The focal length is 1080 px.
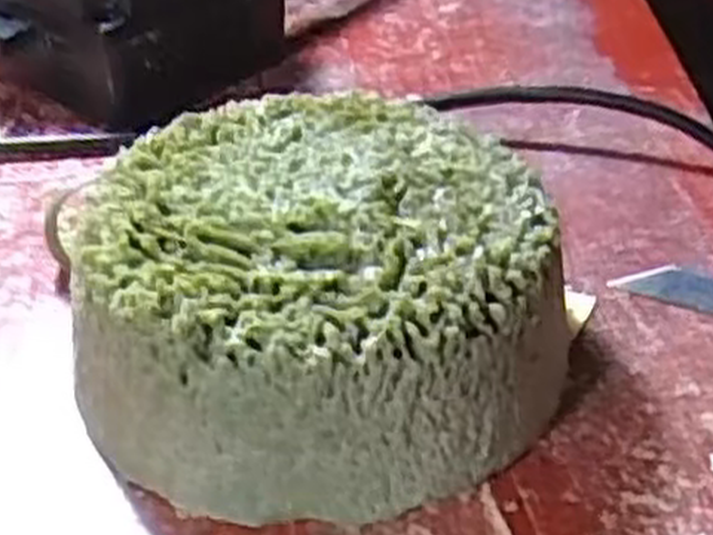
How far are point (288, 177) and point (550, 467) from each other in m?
0.083

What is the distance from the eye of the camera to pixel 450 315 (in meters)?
0.201

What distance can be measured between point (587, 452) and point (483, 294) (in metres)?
0.048

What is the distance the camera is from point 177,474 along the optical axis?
0.700 feet

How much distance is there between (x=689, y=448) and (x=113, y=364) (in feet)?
0.400

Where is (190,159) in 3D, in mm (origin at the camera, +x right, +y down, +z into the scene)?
(-37, -24, 241)

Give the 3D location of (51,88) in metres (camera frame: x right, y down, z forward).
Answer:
(-0.100, -0.059, 0.358)

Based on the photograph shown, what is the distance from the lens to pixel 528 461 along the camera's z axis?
0.226 meters

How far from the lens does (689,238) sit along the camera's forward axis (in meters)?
0.294

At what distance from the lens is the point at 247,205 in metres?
0.223

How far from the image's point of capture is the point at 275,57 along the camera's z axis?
0.381 metres

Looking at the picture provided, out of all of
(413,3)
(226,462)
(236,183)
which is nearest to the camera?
(226,462)

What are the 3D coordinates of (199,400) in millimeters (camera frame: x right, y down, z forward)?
(-29, 25, 203)

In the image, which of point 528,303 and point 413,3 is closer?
point 528,303

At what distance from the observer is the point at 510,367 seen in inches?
8.38

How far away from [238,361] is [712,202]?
0.559 ft

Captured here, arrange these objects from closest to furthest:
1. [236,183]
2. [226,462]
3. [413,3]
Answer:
1. [226,462]
2. [236,183]
3. [413,3]

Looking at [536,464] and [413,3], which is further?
[413,3]

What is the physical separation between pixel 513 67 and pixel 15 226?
17.8 cm

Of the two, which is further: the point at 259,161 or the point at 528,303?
the point at 259,161

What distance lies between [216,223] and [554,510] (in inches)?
3.52

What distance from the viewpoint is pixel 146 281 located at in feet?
0.676

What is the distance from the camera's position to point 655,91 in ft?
1.200
